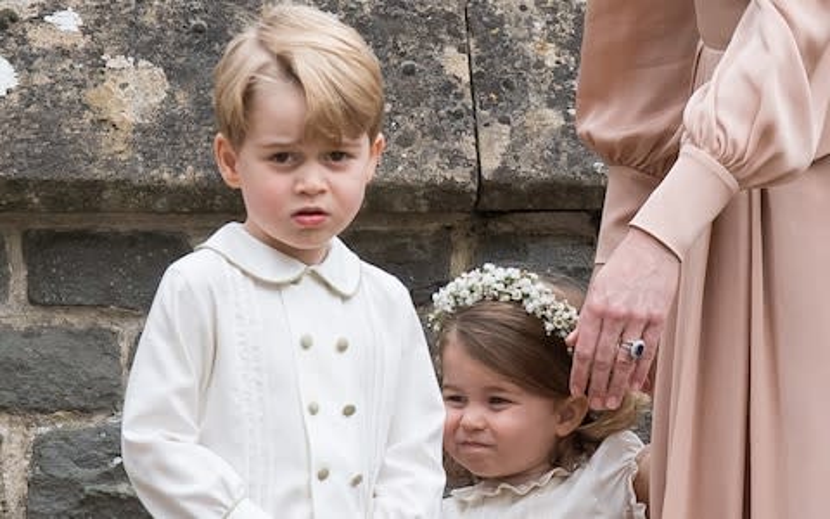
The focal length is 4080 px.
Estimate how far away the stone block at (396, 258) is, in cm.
796.9
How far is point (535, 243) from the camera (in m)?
8.141
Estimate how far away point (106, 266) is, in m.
7.660
